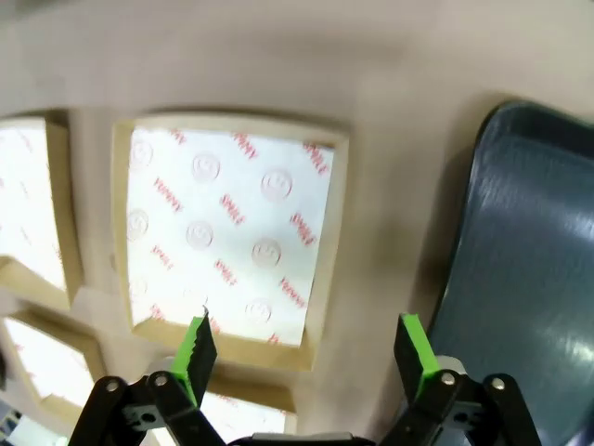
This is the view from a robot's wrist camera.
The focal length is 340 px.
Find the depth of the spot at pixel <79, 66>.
The spot at pixel <79, 66> has a depth from the camera of 177 millimetres.

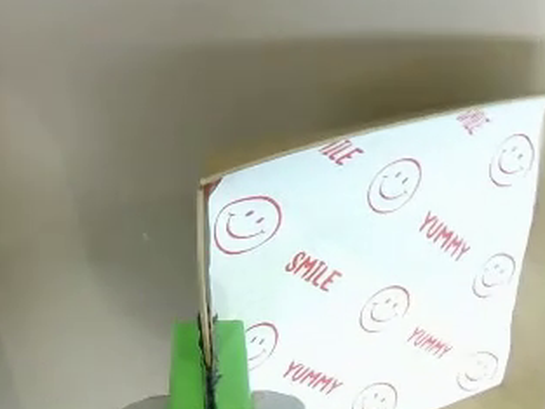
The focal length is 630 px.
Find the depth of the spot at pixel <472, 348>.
The spot at pixel <472, 348> has a depth from the camera of 211 millimetres.

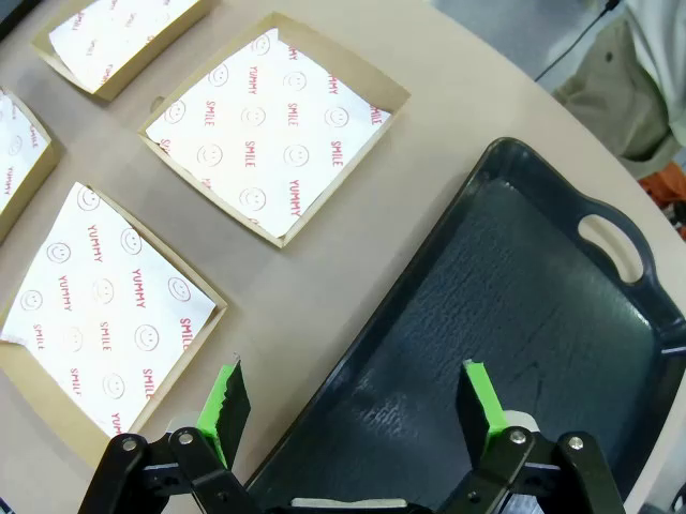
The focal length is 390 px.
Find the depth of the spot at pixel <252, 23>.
The spot at pixel <252, 23> has a depth from the camera of 276 millimetres.

